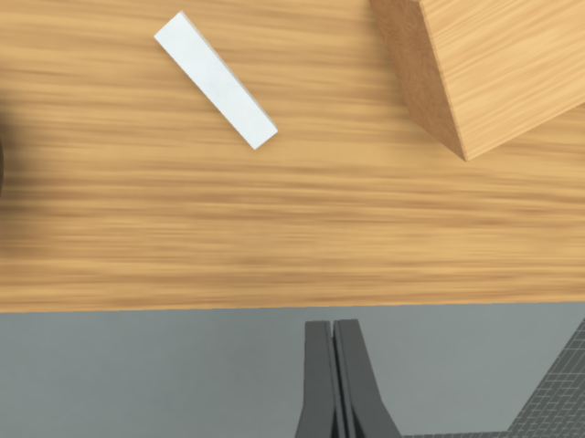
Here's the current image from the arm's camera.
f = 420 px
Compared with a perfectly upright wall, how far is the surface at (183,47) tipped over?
90 deg.

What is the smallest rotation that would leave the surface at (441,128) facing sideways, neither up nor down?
0 deg.

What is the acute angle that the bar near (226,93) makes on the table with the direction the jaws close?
55 deg.

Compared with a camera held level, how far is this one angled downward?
58 deg.

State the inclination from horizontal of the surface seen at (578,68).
0 deg.

